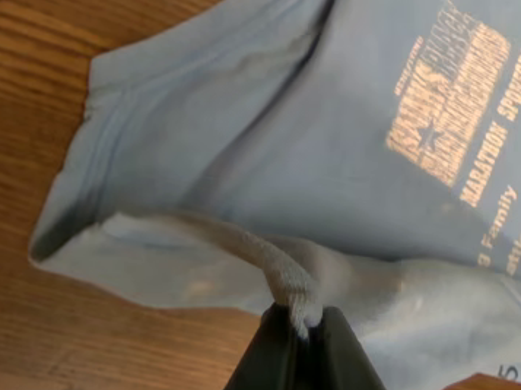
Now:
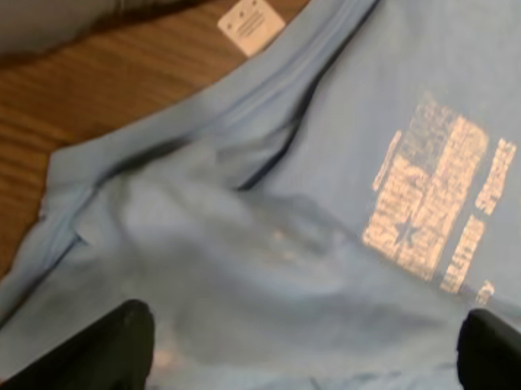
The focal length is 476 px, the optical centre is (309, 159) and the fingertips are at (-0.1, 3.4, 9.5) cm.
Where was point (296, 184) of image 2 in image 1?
[323, 88]
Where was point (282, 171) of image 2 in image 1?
[309, 76]
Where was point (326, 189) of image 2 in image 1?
[350, 93]
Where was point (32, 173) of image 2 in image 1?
[75, 77]
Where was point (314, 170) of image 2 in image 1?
[338, 75]
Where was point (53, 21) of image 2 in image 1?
out of view
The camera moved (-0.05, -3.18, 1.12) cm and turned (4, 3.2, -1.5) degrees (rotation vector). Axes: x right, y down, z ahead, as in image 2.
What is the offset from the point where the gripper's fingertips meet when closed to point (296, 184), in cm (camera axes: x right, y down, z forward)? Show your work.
In image 1: (323, 88)
Lens distortion: small
With the camera's turn undone = (323, 88) rotated by (-4, -3.2, 1.5) degrees = (298, 122)
Disparity in y = 122 - 184 = -62 px
Pixels from centre = 122 - 159 = -37 px
Depth = (focal length · move down - pixels from centre · move ahead) / disparity = (476 · (-3.18) - (-37) · 1.12) / (-62) = (-1513.68 - (-41.44)) / (-62) = -1472.24 / (-62) = 23.7 cm
Right of the camera = (x - centre x) · depth / focal length = (296 - 309) · 23.7 / 476 = -0.6 cm
Down from the camera = (y - centre y) · depth / focal length = (184 - 159) · 23.7 / 476 = 1.2 cm
Offset = (right, down, depth) - fingertips = (-0.6, 1.2, 23.7) - (-0.1, 3.4, 9.5) = (-0.5, -2.2, 14.2) cm
Between the fingers? no
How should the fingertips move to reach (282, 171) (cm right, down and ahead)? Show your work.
In image 1: (309, 76)
Lens distortion: small
With the camera's turn undone = (309, 76) rotated by (-4, -3.2, 1.5) degrees = (284, 109)
Disparity in y = 109 - 171 = -62 px
Pixels from centre = 109 - 159 = -50 px
Depth = (focal length · move down - pixels from centre · move ahead) / disparity = (476 · (-3.18) - (-50) · 1.12) / (-62) = (-1513.68 - (-56)) / (-62) = -1457.68 / (-62) = 23.5 cm
Right of the camera = (x - centre x) · depth / focal length = (282 - 309) · 23.5 / 476 = -1.3 cm
Down from the camera = (y - centre y) · depth / focal length = (171 - 159) · 23.5 / 476 = 0.6 cm
Offset = (right, down, depth) - fingertips = (-1.3, 0.6, 23.5) - (-0.1, 3.4, 9.5) = (-1.2, -2.8, 14.0) cm
Between the fingers? no
